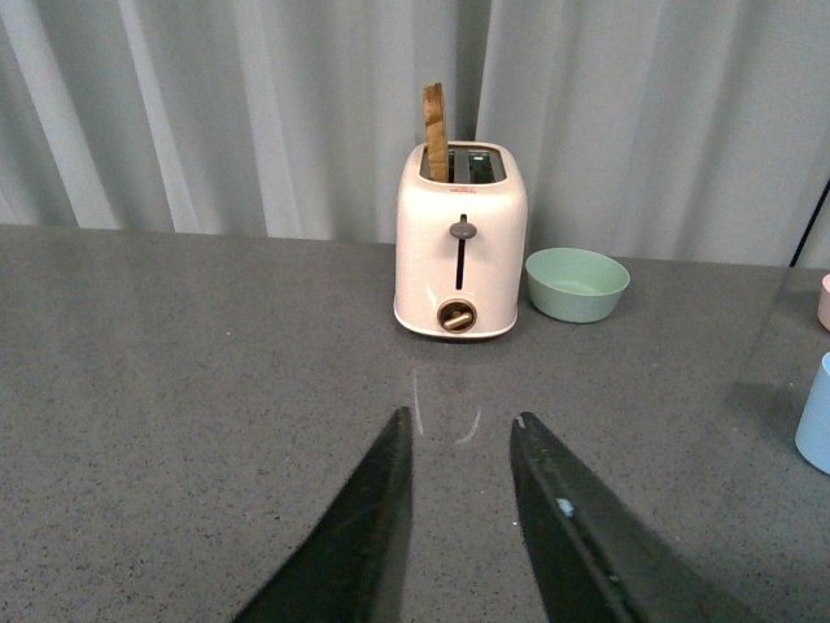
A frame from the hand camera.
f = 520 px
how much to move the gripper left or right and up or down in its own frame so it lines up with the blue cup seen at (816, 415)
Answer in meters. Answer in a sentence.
The sideways and vertical offset from the gripper's axis to the blue cup seen at (816, 415) is 0.310 metres to the right and 0.200 metres down.

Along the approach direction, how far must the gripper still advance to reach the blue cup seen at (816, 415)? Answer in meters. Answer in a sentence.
The gripper's remaining advance to be level with the blue cup seen at (816, 415) is 0.235 metres.

